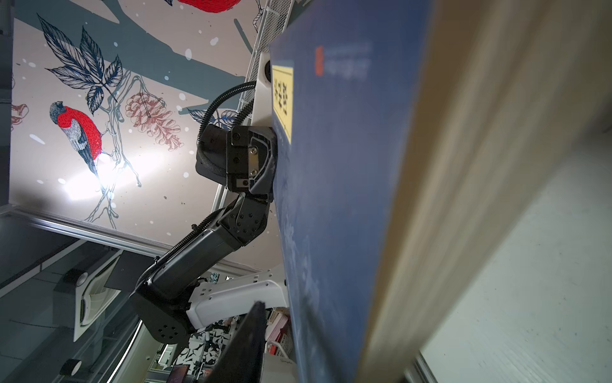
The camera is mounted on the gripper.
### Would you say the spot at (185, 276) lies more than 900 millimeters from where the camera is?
nope

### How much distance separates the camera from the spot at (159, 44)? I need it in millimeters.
The spot at (159, 44) sits about 562 millimeters away.

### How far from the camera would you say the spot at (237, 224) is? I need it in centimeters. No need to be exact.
Close to 32 centimeters.

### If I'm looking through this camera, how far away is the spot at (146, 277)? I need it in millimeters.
Somewhere near 362 millimeters.

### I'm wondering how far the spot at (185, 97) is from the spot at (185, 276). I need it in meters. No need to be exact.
0.47 meters or so.

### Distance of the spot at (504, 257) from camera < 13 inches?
yep

